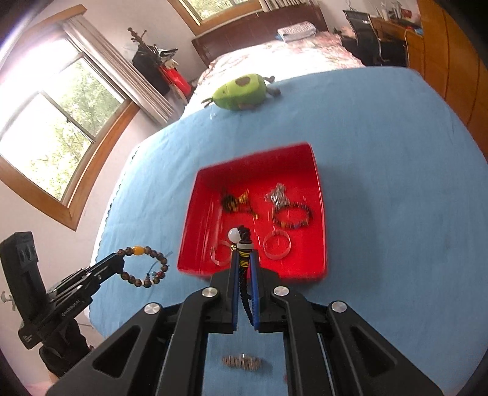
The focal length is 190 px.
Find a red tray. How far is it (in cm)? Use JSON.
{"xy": [290, 165], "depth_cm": 35.3}
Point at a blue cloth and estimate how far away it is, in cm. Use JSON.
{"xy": [404, 172], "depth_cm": 25.9}
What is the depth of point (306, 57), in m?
1.238
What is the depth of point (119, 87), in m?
1.351
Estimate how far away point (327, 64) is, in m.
1.066
